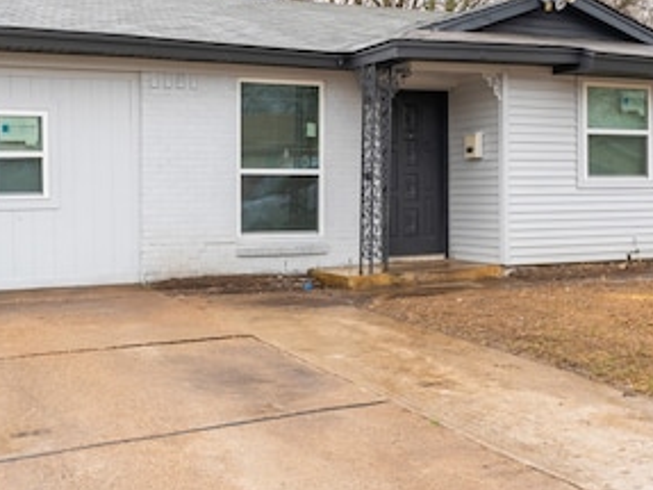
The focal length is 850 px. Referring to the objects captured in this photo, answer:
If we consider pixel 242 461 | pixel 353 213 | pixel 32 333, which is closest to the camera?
pixel 242 461

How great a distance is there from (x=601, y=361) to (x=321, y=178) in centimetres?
508

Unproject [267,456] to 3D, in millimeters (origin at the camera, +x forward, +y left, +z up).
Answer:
(3857, 264, -947)

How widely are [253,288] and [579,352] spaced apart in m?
4.17

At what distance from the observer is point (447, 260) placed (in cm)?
1095

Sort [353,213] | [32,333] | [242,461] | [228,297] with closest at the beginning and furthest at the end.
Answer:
[242,461] < [32,333] < [228,297] < [353,213]

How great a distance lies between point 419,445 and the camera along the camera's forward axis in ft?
13.2

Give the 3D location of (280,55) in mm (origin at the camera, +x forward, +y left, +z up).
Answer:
(9447, 505, 2108)

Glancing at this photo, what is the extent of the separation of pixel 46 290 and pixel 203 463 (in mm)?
5678

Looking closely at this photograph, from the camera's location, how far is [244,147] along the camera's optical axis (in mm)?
9738

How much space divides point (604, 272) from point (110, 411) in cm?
722

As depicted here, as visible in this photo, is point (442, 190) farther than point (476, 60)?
Yes

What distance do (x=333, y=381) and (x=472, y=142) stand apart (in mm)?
5879

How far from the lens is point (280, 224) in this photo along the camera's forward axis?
10010 millimetres

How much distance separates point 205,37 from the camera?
30.3 ft

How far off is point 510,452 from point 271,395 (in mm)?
1506

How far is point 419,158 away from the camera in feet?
36.0

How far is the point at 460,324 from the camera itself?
693 cm

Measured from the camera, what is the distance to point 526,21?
416 inches

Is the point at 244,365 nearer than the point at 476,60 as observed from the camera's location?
Yes

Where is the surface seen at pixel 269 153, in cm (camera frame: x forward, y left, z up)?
(985, 66, 106)

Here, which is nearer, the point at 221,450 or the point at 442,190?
the point at 221,450

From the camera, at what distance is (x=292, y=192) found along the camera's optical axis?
10029mm
